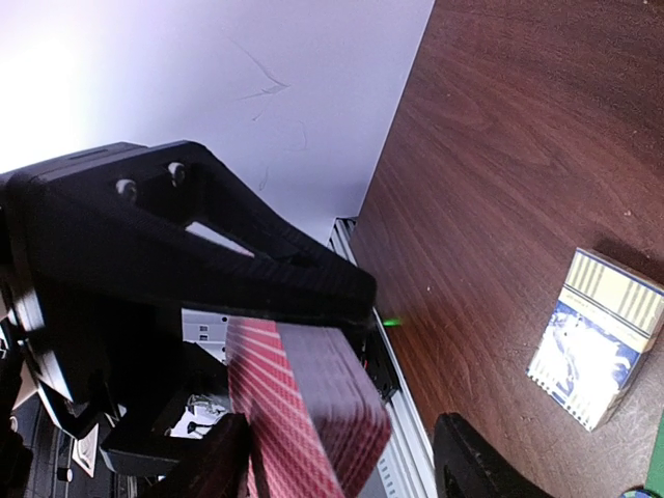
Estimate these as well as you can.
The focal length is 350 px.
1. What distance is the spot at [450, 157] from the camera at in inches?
12.9 inches
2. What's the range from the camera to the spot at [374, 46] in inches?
16.2 inches
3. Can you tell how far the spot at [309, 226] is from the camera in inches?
24.1 inches
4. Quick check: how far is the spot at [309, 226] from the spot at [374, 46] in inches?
12.6 inches
